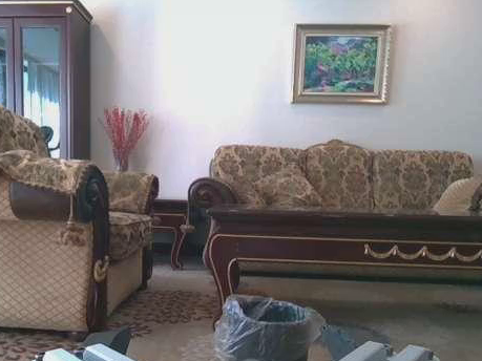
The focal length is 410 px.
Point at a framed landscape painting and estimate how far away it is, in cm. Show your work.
Position in the image: (340, 64)
Endpoints: (293, 62), (388, 64)
Apparent size = √((388 - 293)² + (64 - 62)²) = 95 px
Real size ≈ 79.2 cm
Depth = focal length × real size / apparent size = 410 × 79.2 / 95 = 341.8 cm
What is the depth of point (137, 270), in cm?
214.7
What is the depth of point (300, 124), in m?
3.564
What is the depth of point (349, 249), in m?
1.604
